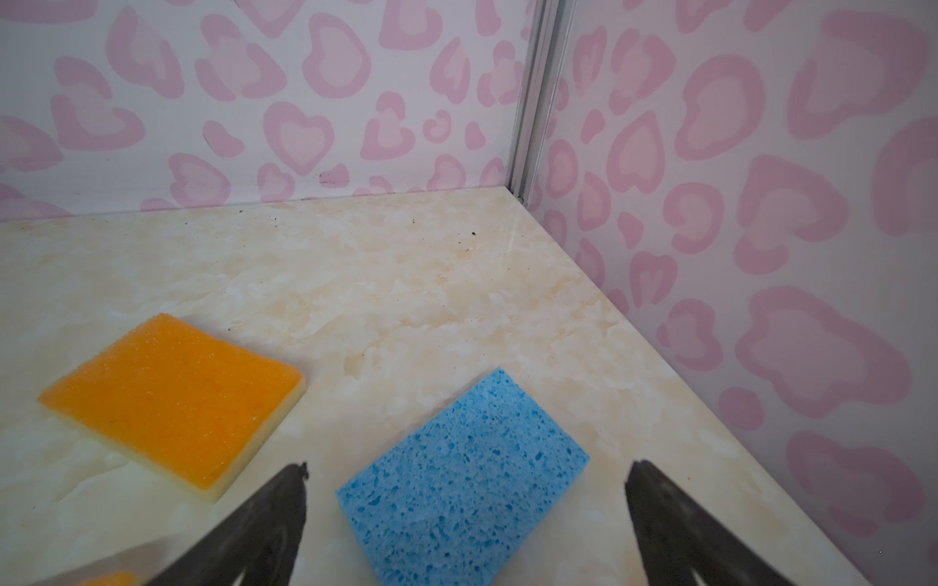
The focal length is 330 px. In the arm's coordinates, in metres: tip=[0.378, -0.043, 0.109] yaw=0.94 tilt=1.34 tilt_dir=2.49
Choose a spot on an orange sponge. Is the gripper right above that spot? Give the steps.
Orange sponge: at (181, 397)
Spot straight below the gripper: (448, 566)
Error right in the image ≈ -0.154 m
Error up in the image ≈ 0.068 m
Image right, in the arm's axes = (cos(yaw), sin(yaw)) = (cos(0.94), sin(0.94)) = (0.590, 0.808)
Image up, in the arm's axes = (-sin(yaw), cos(yaw)) = (-0.808, 0.590)
Move = error right × image right + error up × image up = -0.154 × (0.590, 0.808) + 0.068 × (-0.808, 0.590) = (-0.146, -0.084) m
Target = tip + move = (0.378, -0.043) + (-0.146, -0.084) = (0.232, -0.127) m
Distance to move = √((-0.146)² + (-0.084)²) = 0.168 m
Lined up (within 0.02 m)? 0.168 ≥ 0.02, so no
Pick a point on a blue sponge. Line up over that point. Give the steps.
Blue sponge: at (451, 499)
Spot straight below the gripper: (448, 566)
Error right in the image ≈ 0.001 m
Error up in the image ≈ 0.026 m
Image right, in the arm's axes = (cos(yaw), sin(yaw)) = (cos(0.94), sin(0.94)) = (0.590, 0.808)
Image up, in the arm's axes = (-sin(yaw), cos(yaw)) = (-0.808, 0.590)
Move = error right × image right + error up × image up = 0.001 × (0.590, 0.808) + 0.026 × (-0.808, 0.590) = (-0.020, 0.016) m
Target = tip + move = (0.378, -0.043) + (-0.020, 0.016) = (0.358, -0.027) m
Distance to move = √((-0.020)² + 0.016²) = 0.026 m
Lined up before moving (within 0.02 m)? 0.026 ≥ 0.02, so no
